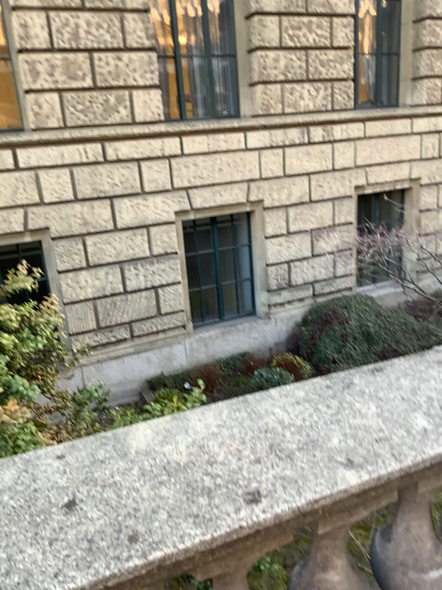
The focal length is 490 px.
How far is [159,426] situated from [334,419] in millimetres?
347

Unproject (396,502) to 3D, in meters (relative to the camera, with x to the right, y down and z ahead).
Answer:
(0.43, 0.52, 1.19)

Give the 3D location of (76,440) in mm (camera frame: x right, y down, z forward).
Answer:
(-291, 307, 983)

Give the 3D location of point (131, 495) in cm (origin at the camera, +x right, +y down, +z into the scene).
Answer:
(-14, 33, 77)

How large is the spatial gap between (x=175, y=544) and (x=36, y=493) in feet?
0.80

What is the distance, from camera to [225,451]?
868 mm

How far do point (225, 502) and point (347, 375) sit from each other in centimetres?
48

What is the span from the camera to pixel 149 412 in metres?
1.43

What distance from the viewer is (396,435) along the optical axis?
0.91m

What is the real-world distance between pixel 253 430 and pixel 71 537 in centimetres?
37

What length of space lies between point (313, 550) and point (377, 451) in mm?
398

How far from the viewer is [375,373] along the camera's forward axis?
3.71 ft

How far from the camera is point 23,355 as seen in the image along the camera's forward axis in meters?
2.06

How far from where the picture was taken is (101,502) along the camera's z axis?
29.8 inches

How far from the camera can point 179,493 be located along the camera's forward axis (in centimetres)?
78

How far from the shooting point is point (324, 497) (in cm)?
78

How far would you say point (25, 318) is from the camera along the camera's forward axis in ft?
6.53
